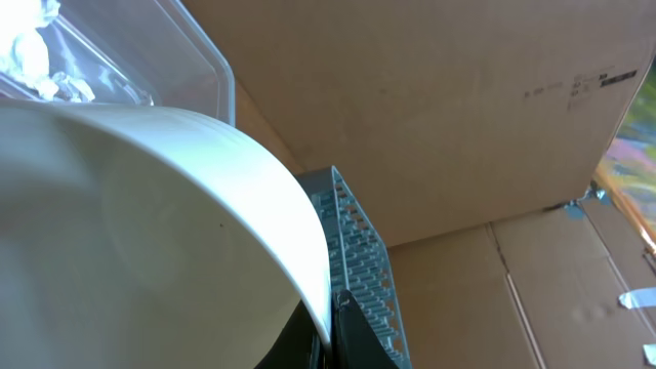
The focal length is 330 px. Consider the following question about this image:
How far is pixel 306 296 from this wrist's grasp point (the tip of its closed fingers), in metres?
0.029

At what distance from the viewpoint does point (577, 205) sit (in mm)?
1211

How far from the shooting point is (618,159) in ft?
4.057

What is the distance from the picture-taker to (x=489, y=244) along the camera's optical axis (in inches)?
49.22

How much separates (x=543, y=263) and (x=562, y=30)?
0.854m

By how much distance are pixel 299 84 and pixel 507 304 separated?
103.4cm

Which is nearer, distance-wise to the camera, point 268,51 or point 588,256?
point 268,51

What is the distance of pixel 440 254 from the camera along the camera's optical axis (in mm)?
1292

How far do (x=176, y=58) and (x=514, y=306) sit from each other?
124.6cm

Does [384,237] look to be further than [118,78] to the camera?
Yes

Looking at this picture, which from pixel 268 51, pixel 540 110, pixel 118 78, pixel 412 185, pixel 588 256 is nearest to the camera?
pixel 118 78

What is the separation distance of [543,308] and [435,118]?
2.670 feet

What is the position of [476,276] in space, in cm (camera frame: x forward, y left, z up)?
(121.5, -53.9, -33.2)

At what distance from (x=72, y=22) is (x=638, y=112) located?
175.9cm

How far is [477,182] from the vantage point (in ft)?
3.284

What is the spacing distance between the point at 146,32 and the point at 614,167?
1.543m

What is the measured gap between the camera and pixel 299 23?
21.42 inches

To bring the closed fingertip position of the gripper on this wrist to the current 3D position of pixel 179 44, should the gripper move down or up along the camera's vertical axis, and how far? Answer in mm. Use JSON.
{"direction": "up", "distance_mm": 172}

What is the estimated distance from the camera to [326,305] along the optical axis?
0.250 ft

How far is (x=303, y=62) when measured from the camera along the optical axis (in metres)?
0.602

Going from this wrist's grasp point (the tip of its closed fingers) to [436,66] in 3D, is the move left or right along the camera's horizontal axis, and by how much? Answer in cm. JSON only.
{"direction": "right", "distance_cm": 20.7}

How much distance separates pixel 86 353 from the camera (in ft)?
0.411

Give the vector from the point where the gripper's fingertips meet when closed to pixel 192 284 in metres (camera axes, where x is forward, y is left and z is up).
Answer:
(0.056, 0.061, -0.011)

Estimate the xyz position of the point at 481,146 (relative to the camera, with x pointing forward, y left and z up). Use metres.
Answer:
(0.857, -0.393, 0.102)

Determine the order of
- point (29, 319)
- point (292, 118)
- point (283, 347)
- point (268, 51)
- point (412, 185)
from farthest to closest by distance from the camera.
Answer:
point (412, 185), point (292, 118), point (268, 51), point (29, 319), point (283, 347)

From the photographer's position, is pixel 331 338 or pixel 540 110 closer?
pixel 331 338

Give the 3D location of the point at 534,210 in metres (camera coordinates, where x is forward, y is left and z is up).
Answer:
(1.226, -0.761, -0.092)
